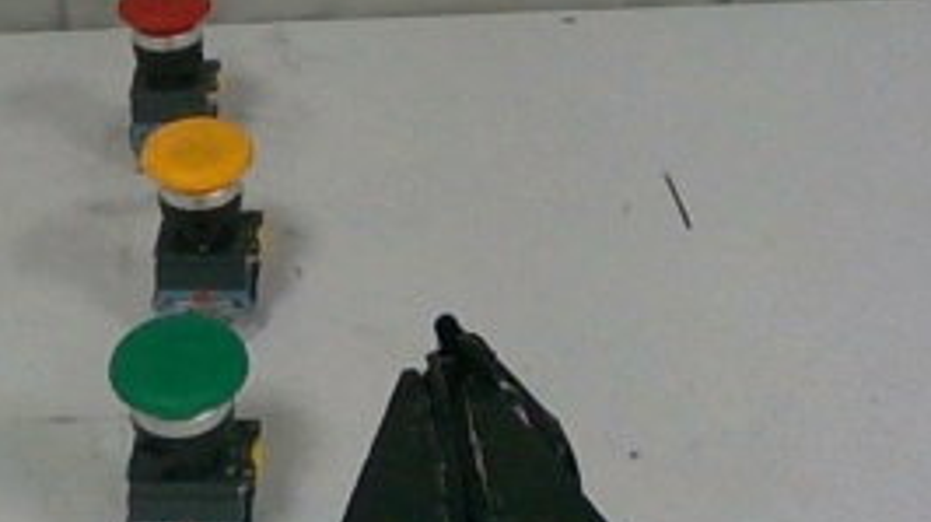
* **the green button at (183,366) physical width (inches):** 1.5
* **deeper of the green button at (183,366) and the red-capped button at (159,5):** red-capped button
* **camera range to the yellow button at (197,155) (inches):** 18.4
